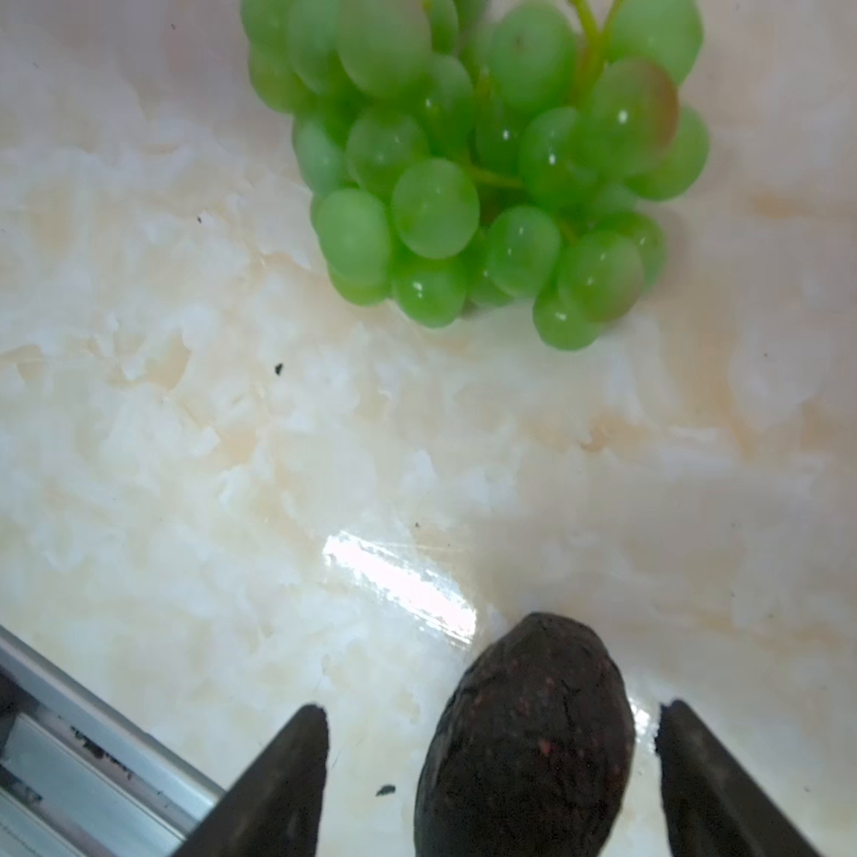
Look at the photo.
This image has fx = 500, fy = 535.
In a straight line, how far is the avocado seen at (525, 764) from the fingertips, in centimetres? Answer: 1.8
